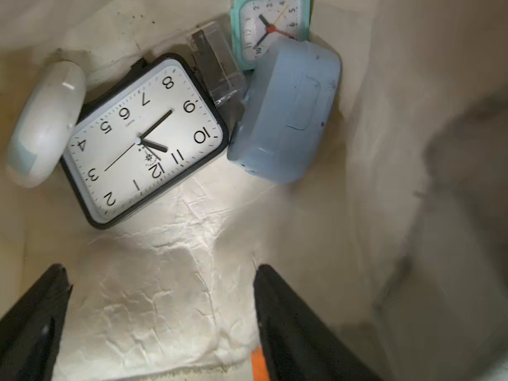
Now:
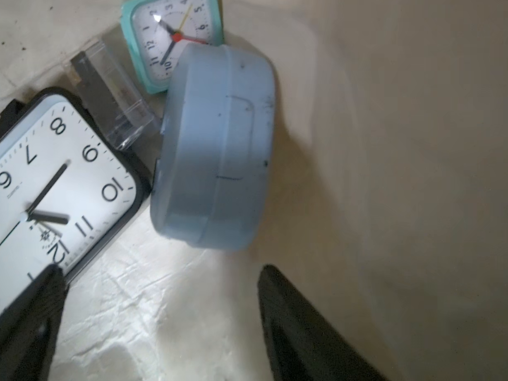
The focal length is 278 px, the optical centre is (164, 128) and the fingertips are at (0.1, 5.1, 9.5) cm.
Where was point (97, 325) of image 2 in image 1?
[170, 231]
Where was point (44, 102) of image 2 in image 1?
[162, 63]
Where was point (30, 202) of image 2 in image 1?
[141, 132]
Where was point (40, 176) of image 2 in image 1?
[150, 116]
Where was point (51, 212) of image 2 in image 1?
[155, 142]
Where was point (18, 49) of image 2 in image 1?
[150, 21]
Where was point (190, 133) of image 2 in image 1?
[272, 97]
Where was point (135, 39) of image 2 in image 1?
[239, 26]
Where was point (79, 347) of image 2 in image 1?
[155, 242]
